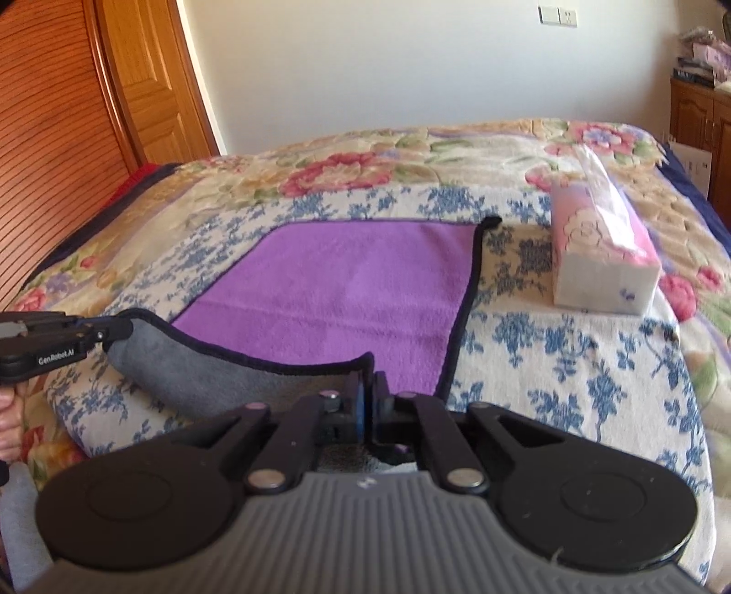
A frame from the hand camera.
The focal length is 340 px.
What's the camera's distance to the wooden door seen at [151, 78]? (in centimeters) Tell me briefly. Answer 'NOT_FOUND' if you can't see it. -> The wooden door seen at [151, 78] sits about 124.7 cm away.
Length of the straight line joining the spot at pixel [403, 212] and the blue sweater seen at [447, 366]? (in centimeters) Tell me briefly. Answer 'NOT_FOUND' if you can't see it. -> NOT_FOUND
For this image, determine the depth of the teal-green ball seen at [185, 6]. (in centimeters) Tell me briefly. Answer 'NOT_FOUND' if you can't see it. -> NOT_FOUND
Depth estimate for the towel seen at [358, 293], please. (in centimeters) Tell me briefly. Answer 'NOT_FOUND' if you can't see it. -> 30.9 cm, roughly.
